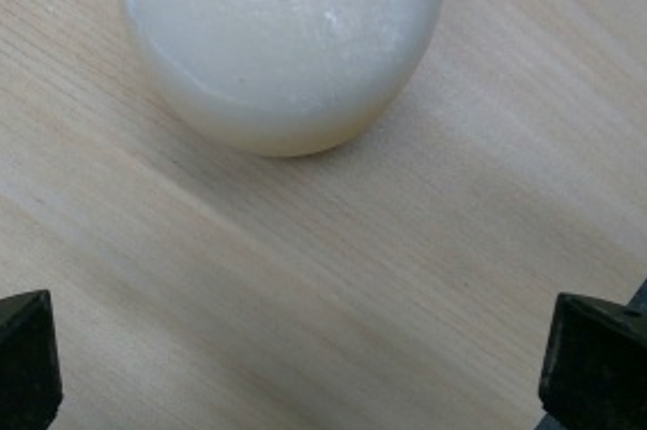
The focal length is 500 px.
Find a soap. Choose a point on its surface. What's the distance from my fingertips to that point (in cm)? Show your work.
Where the fingertips would meet: pixel (294, 304), depth ≈ 11.2 cm
Soap: pixel (277, 74), depth ≈ 9.4 cm
Ahead = object depth - fingertip depth = 9.4 - 11.2 = -1.8 cm
Right of the fingertips ≈ -0.5 cm
Down from the fingertips ≈ -4.4 cm
Total distance = √(ahead² + right² + down²) = √((-1.8)² + (-0.5)² + (-4.4)²) = 4.8 cm
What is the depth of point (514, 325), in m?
0.140
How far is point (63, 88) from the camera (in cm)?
13.3
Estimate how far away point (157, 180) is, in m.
0.136
